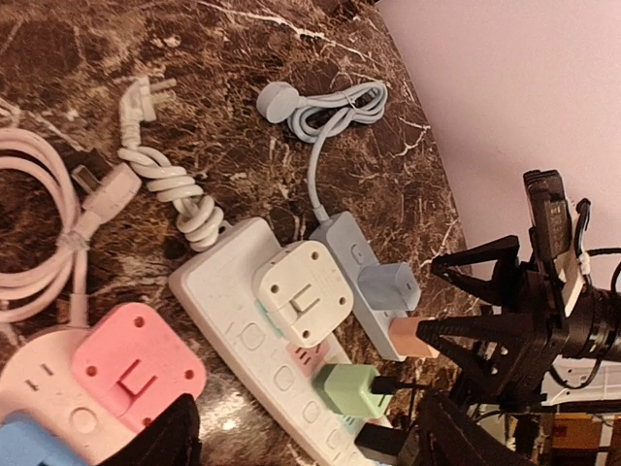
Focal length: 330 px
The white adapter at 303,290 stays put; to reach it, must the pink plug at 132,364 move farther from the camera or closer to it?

farther

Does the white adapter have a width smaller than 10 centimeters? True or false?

True

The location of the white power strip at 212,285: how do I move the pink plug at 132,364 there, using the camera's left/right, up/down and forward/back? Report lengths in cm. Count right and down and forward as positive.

2.9, -3.3, 5.5

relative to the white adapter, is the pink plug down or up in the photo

down

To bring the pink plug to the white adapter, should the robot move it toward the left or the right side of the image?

right

